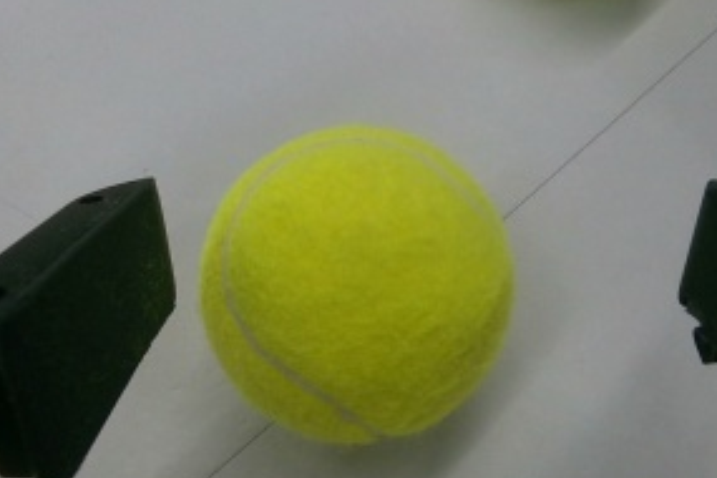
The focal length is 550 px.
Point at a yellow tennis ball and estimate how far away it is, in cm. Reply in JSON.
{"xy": [358, 283], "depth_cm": 8.9}
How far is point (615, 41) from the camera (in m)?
0.200
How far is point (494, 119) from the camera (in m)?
0.180
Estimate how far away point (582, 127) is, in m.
0.181
